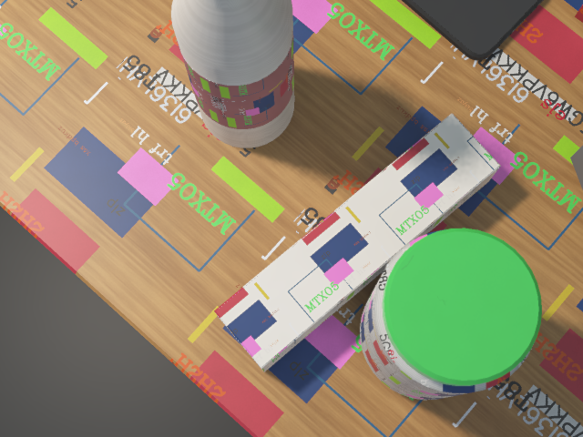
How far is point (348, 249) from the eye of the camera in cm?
55.9

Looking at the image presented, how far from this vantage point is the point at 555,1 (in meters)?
0.631

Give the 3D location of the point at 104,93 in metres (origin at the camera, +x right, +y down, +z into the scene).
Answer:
(-0.118, -0.079, 0.621)

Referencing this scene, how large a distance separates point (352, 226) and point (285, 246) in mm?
56

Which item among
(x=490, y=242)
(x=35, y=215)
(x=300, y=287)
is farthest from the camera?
(x=35, y=215)

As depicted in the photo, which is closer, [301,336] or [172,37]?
[301,336]

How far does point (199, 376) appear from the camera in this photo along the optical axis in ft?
1.916

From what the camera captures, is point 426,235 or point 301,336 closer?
point 426,235

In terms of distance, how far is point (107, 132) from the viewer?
0.616m

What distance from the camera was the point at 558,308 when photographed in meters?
0.590

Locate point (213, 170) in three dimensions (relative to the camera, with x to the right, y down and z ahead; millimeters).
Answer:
(-48, -30, 610)

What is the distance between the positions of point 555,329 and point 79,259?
290mm

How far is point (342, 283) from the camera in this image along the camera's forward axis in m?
0.555

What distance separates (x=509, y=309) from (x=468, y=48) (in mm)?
225

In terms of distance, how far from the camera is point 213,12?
44.5 cm

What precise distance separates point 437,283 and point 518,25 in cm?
24.6

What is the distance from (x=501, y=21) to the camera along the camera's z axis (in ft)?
2.034
